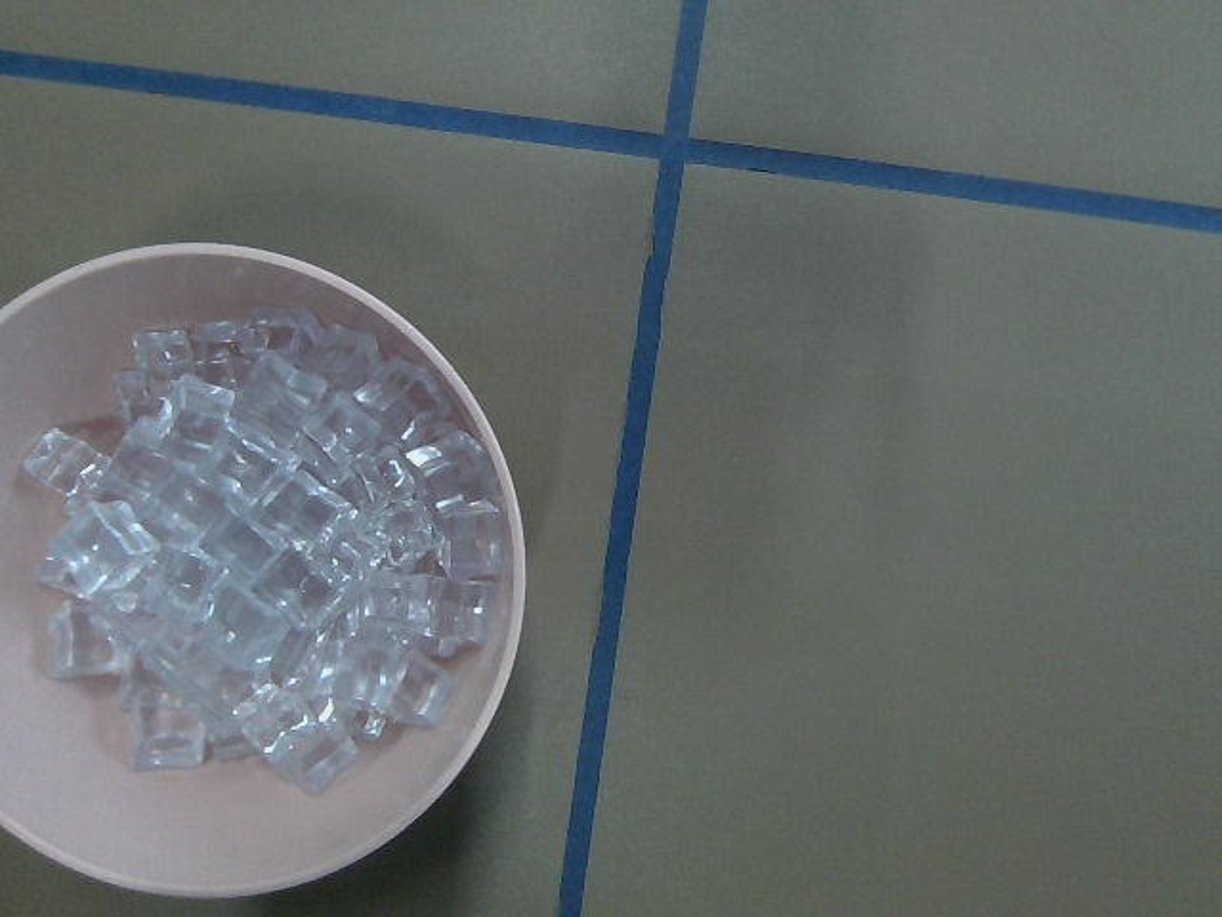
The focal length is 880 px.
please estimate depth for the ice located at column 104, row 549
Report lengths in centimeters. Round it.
Approximately 31 cm.
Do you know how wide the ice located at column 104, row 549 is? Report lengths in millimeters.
Approximately 28 mm.
